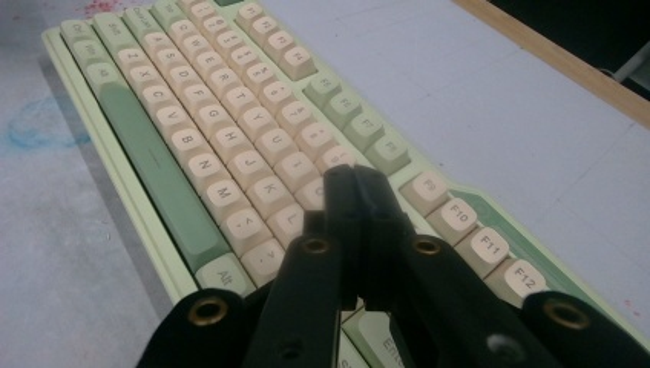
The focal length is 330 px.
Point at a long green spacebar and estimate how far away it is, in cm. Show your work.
Location: (201, 244)
Edge pixels: (142, 183), (175, 163)
Size in pixels = √((175 - 142)² + (183 - 163)²) = 39 px
True size ≈ 1.7 cm
Depth = focal length × true size / size in pixels = 330 × 1.7 / 39 = 14.4 cm
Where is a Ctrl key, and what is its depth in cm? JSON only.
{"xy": [223, 273], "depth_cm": 13.3}
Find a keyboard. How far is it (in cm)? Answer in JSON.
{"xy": [223, 114], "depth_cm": 18.0}
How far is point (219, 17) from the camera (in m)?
0.224
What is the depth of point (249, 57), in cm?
20.4
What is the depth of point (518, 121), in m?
0.267
